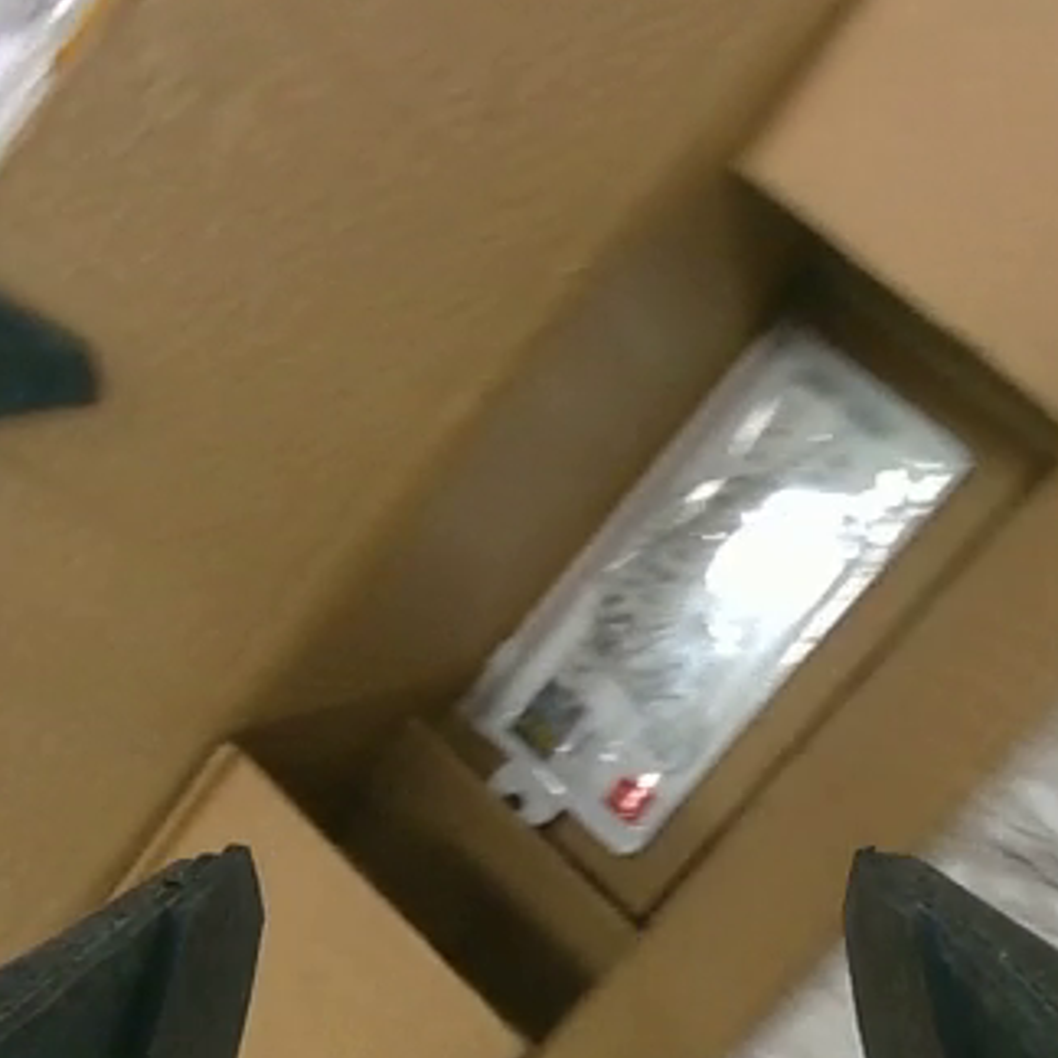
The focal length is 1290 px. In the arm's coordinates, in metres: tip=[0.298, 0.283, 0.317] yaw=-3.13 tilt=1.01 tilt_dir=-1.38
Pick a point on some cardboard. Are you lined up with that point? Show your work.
Cardboard: pixel (406, 246)
Where the gripper would land if lowered straight down: (761, 869)
Gap right in the picture ≈ -0.070 m
Gap up in the picture ≈ 0.142 m
Picture right, in the arm's axes = (cos(yaw), sin(yaw)) = (cos(-3.13), sin(-3.13)) = (-1.000, -0.012)
Picture up, in the arm's axes = (-sin(yaw), cos(yaw)) = (0.012, -1.000)
Move = gap right × picture right + gap up × picture up = -0.070 × (-1.000, -0.012) + 0.142 × (0.012, -1.000) = (0.072, -0.141) m
Goal = tip + move = (0.298, 0.283) + (0.072, -0.141) = (0.370, 0.142) m
Distance to move = √(0.072² + (-0.141)²) = 0.158 m
Lined up (within 0.02 m)? 0.158 ≥ 0.02, so no
